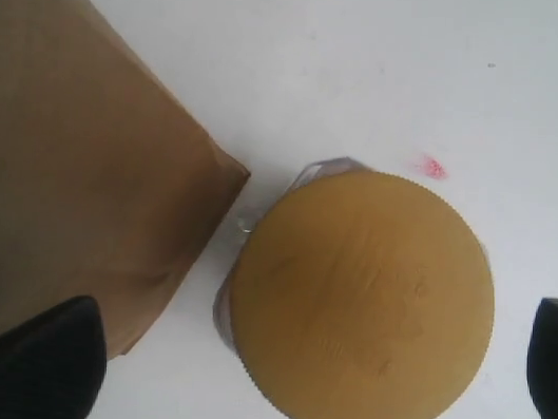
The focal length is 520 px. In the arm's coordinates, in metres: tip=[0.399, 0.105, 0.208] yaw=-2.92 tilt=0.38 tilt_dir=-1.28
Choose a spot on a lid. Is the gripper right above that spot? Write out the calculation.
Lid: at (363, 302)
Where the gripper would land: (314, 317)
Error right in the image ≈ 0.018 m
Error up in the image ≈ 0.006 m
Image right, in the arm's axes = (cos(yaw), sin(yaw)) = (cos(-2.92), sin(-2.92)) = (-0.976, -0.220)
Image up, in the arm's axes = (-sin(yaw), cos(yaw)) = (0.220, -0.976)
Move = error right * image right + error up * image up = 0.018 * (-0.976, -0.220) + 0.006 * (0.220, -0.976) = (-0.016, -0.010) m
Target = tip + move = (0.399, 0.105) + (-0.016, -0.010) = (0.383, 0.095) m
Length of the move = sqrt((-0.016)^2 + (-0.010)^2) = 0.019 m
Lined up (within 0.02 m)? 0.019 < 0.02, so yes
